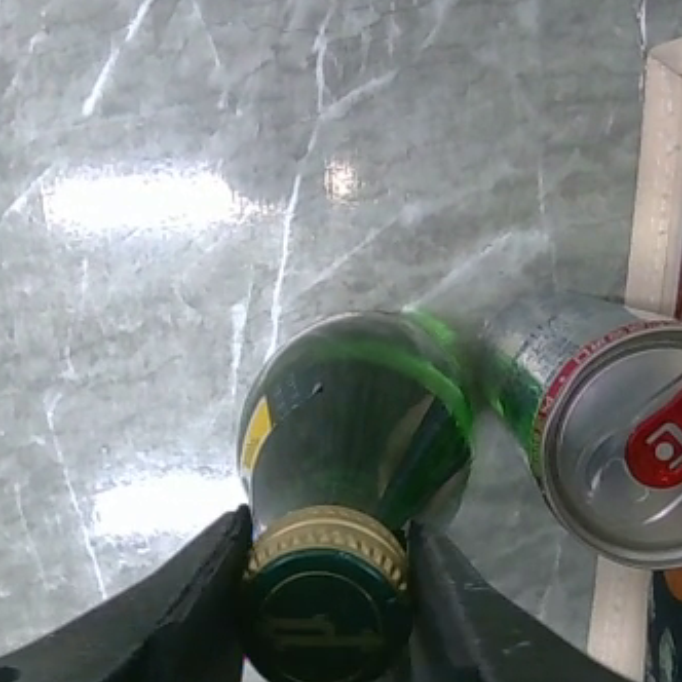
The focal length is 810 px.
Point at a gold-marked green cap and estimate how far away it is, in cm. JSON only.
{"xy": [327, 609], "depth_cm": 11.8}
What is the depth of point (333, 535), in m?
0.120
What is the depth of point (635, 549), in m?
0.171
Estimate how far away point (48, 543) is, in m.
0.320
